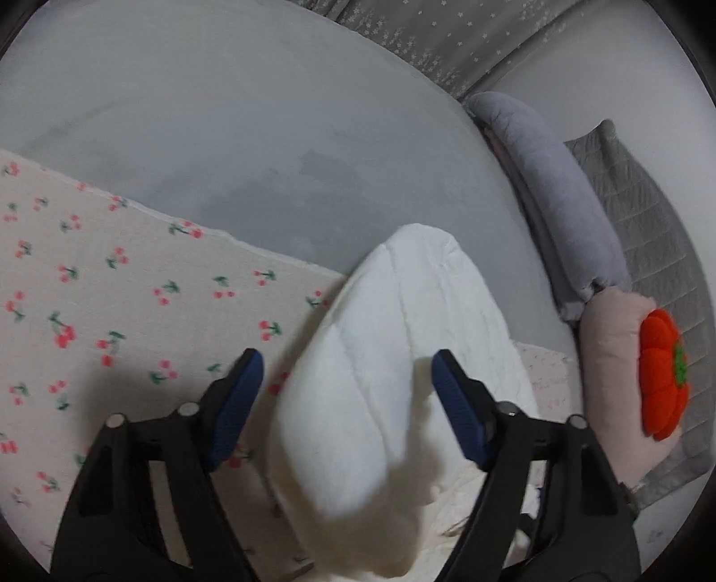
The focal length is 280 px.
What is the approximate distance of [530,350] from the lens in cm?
30.4

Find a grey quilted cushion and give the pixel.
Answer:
(645,215)

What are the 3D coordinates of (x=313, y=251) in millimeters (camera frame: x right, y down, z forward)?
(-17, -20, 155)

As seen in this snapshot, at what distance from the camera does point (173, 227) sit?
0.365 feet

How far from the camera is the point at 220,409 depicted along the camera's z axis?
70mm

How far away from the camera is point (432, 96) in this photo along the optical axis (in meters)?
0.57

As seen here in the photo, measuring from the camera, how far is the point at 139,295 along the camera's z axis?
9.2 centimetres

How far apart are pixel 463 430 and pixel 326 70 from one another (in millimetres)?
404

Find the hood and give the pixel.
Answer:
[394,358]

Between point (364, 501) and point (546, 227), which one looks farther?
point (546, 227)

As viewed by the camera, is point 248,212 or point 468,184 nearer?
point 248,212

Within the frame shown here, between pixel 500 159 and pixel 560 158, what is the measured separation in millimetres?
205

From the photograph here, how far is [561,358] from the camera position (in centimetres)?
38.6

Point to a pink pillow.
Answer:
[622, 358]

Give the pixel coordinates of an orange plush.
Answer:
[662, 376]

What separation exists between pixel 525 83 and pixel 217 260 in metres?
2.38

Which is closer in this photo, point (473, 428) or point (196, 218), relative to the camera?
point (473, 428)

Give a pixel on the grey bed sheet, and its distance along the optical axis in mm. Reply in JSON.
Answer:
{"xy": [223, 134], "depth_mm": 151}

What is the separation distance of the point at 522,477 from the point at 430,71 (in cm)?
218.3

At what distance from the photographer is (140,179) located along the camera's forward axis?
0.351ft

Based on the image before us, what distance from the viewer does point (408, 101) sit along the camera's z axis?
1.368 ft

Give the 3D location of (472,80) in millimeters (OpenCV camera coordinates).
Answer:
(952, -1526, 1454)
